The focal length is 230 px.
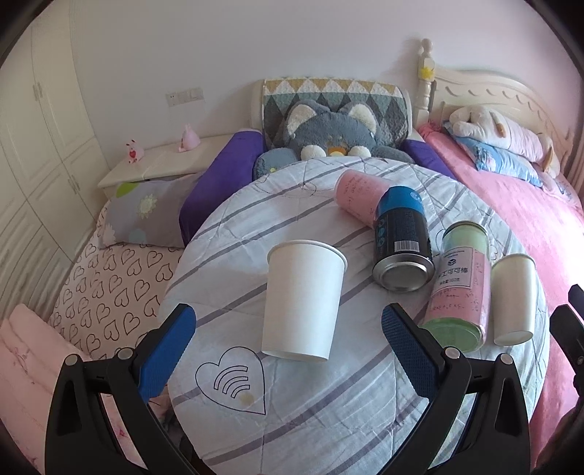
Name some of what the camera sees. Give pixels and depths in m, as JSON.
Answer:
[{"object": "striped quilt", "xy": [292, 420], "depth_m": 0.140}, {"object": "white paper cup", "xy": [302, 298], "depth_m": 0.162}]

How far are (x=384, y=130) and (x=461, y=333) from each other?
36.76 inches

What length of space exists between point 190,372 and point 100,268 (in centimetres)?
104.1

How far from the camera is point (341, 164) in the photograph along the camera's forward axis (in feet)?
1.285

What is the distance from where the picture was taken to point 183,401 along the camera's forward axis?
15.0cm

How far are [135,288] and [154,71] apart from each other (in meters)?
1.194

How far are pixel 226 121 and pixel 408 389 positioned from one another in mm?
1343

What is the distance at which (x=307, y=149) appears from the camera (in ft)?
2.652

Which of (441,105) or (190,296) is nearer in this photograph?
(190,296)

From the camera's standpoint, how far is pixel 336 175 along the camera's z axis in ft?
1.192

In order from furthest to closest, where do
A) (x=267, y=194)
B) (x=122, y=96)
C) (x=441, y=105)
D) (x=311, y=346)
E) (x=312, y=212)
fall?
1. (x=122, y=96)
2. (x=441, y=105)
3. (x=267, y=194)
4. (x=312, y=212)
5. (x=311, y=346)

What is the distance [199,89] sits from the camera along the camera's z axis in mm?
971

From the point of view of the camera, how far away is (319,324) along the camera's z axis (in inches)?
6.12

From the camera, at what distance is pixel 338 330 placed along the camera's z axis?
19.4 centimetres

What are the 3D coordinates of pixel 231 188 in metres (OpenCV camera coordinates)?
(-0.165, -0.156, 0.642)

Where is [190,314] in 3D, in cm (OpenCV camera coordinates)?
(-4.9, 3.7, 10.2)

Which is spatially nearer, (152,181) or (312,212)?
(312,212)

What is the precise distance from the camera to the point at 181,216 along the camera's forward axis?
23.24 inches
